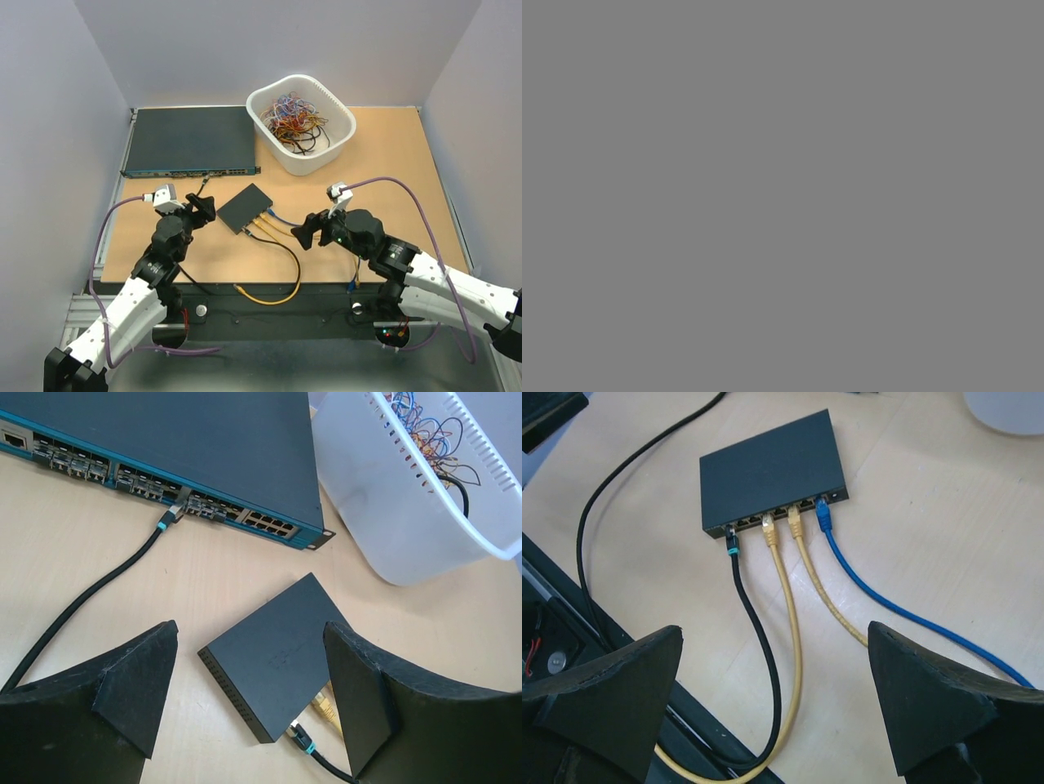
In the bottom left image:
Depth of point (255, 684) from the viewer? approx. 274 mm
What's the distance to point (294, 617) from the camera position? approx. 324 mm
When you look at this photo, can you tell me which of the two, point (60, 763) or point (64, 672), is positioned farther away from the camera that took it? point (64, 672)
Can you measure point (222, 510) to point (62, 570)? approx. 162 mm
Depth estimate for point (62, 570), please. approx. 255 mm
